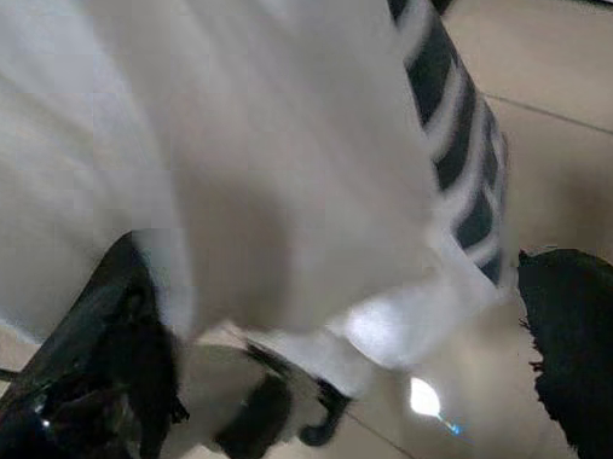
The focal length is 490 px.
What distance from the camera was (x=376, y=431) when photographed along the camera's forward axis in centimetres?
70.4

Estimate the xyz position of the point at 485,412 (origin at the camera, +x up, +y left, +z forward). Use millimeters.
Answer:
(-246, -241, 643)

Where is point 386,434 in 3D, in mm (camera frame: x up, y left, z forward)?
(-296, -116, 698)

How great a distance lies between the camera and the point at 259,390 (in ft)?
1.46

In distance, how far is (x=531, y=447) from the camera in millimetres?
613

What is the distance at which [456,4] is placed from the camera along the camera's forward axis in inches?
31.60

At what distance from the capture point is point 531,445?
2.015 feet

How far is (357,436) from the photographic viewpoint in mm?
713

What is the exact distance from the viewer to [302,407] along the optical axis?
545 mm

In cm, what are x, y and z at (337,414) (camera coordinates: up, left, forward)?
(-27.0, -4.6, 70.5)

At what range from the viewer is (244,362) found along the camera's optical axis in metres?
0.46

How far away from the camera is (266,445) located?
1.396ft
